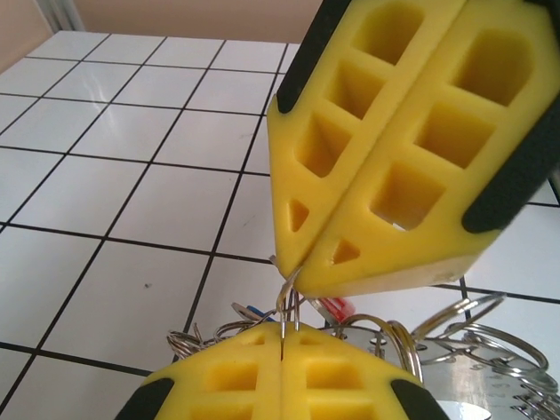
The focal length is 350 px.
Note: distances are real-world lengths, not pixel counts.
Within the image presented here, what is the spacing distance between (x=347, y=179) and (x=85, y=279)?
0.281 meters

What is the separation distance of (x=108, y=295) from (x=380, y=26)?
10.82 inches

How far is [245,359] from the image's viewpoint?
72mm

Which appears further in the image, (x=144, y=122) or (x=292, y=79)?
(x=144, y=122)

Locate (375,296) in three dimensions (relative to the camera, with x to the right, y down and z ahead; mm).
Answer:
(72, 65, 266)

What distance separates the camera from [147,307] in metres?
0.264

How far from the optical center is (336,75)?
2.75 inches

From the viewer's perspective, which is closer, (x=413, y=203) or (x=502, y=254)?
(x=413, y=203)

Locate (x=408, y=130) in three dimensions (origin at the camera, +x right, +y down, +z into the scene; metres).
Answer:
(0.023, -0.014, 0.062)

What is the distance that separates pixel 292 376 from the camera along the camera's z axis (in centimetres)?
6.6

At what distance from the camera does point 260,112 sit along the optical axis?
0.427m

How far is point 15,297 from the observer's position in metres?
0.272

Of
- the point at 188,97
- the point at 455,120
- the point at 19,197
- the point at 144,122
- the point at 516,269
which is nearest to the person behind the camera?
the point at 455,120

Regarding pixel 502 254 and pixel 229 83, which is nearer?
pixel 502 254

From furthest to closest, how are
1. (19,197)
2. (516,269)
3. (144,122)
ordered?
(144,122)
(19,197)
(516,269)

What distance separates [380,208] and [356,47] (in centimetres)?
3.2

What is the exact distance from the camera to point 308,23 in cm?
56.8

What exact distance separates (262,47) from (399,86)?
0.529 m

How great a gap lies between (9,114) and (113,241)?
0.908 feet

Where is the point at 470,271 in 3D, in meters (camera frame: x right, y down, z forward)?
(0.152, 0.049, 0.279)

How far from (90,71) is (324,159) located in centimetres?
54.4

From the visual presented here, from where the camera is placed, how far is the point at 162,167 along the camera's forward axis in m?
0.366

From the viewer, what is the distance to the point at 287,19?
56.9 cm
